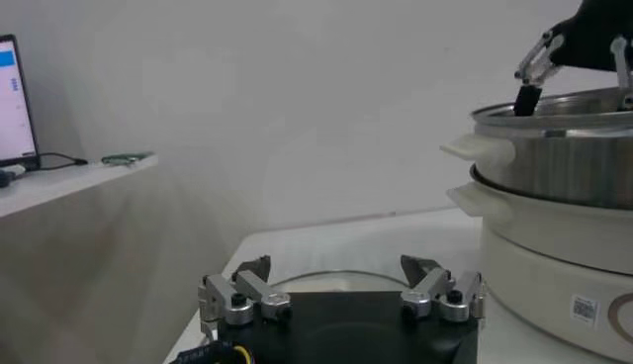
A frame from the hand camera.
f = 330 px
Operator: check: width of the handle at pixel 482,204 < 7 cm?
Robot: yes
